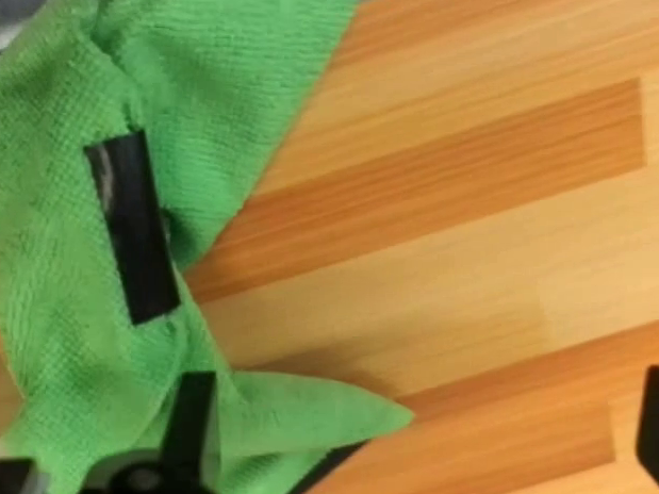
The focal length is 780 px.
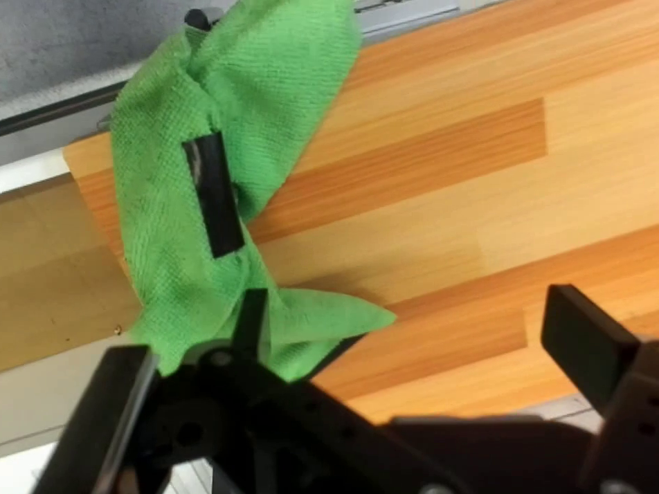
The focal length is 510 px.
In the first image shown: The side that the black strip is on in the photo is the left.
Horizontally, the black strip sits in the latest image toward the left.
